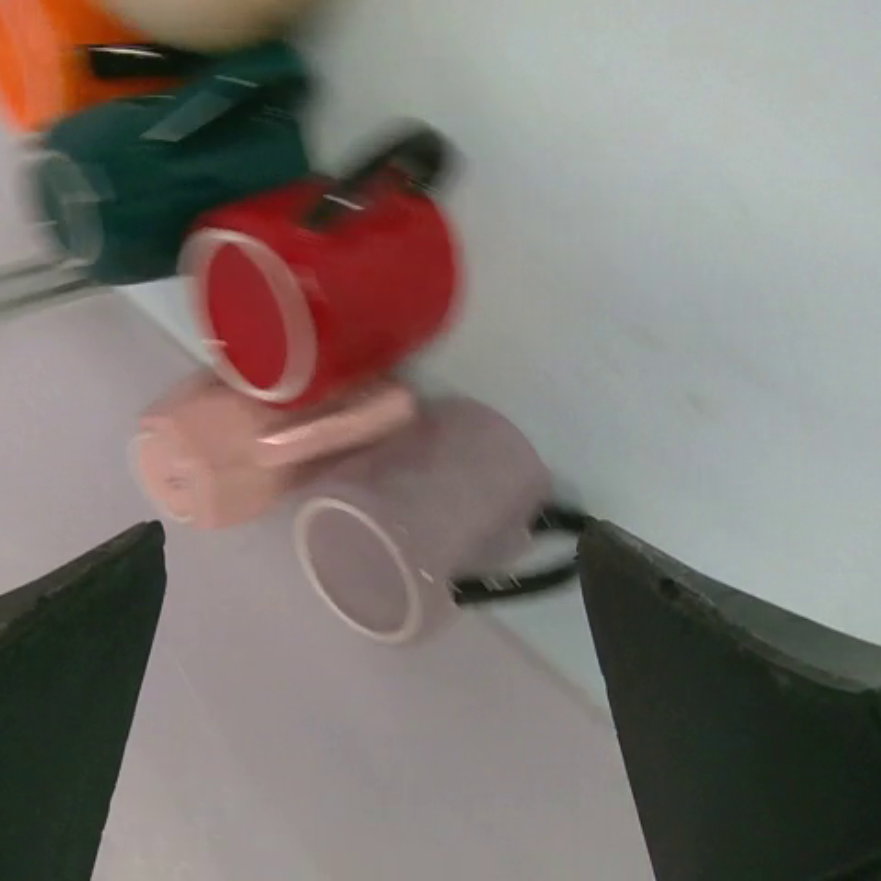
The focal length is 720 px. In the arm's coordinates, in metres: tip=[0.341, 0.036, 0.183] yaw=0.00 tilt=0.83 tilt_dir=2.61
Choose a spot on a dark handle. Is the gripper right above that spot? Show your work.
Dark handle: at (421, 151)
Going straight down, the gripper lands at: (694, 329)
Gap right in the image: about -0.119 m
Gap up in the image: about 0.053 m
Image right, in the arm's axes = (cos(yaw), sin(yaw)) = (cos(0.00), sin(0.00)) = (1.000, 0.000)
Image up, in the arm's axes = (-sin(yaw), cos(yaw)) = (0.000, 1.000)
Move = gap right * image right + gap up * image up = -0.119 * (1.000, 0.000) + 0.053 * (0.000, 1.000) = (-0.119, 0.053) m
Target = tip + move = (0.341, 0.036) + (-0.119, 0.053) = (0.222, 0.089) m
Distance to move = sqrt((-0.119)^2 + 0.053^2) = 0.130 m
Lined up (within 0.02 m)? 0.130 >= 0.02, so no
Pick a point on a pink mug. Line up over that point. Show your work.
Pink mug: at (437, 505)
Going straight down, the gripper lands at: (694, 329)
Gap right in the image: about -0.067 m
Gap up in the image: about -0.076 m
Image right, in the arm's axes = (cos(yaw), sin(yaw)) = (cos(0.00), sin(0.00)) = (1.000, 0.000)
Image up, in the arm's axes = (-sin(yaw), cos(yaw)) = (0.000, 1.000)
Move = gap right * image right + gap up * image up = -0.067 * (1.000, 0.000) + (-0.076) * (0.000, 1.000) = (-0.067, -0.076) m
Target = tip + move = (0.341, 0.036) + (-0.067, -0.076) = (0.274, -0.040) m
Distance to move = sqrt((-0.067)^2 + (-0.076)^2) = 0.101 m
Lined up before moving (within 0.02 m)? 0.101 >= 0.02, so no
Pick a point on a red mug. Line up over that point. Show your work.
Red mug: at (327, 279)
Going straight down, the gripper lands at: (694, 329)
Gap right in the image: about -0.105 m
Gap up in the image: about 0.016 m
Image right, in the arm's axes = (cos(yaw), sin(yaw)) = (cos(0.00), sin(0.00)) = (1.000, 0.000)
Image up, in the arm's axes = (-sin(yaw), cos(yaw)) = (0.000, 1.000)
Move = gap right * image right + gap up * image up = -0.105 * (1.000, 0.000) + 0.016 * (0.000, 1.000) = (-0.105, 0.016) m
Target = tip + move = (0.341, 0.036) + (-0.105, 0.016) = (0.236, 0.052) m
Distance to move = sqrt((-0.105)^2 + 0.016^2) = 0.106 m
Lined up before moving (within 0.02 m)? 0.106 >= 0.02, so no
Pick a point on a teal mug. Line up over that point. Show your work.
Teal mug: at (127, 169)
Going straight down, the gripper lands at: (694, 329)
Gap right in the image: about -0.203 m
Gap up in the image: about 0.048 m
Image right, in the arm's axes = (cos(yaw), sin(yaw)) = (cos(0.00), sin(0.00)) = (1.000, 0.000)
Image up, in the arm's axes = (-sin(yaw), cos(yaw)) = (0.000, 1.000)
Move = gap right * image right + gap up * image up = -0.203 * (1.000, 0.000) + 0.048 * (0.000, 1.000) = (-0.203, 0.048) m
Target = tip + move = (0.341, 0.036) + (-0.203, 0.048) = (0.138, 0.084) m
Distance to move = sqrt((-0.203)^2 + 0.048^2) = 0.209 m
Lined up before moving (within 0.02 m)? 0.209 >= 0.02, so no
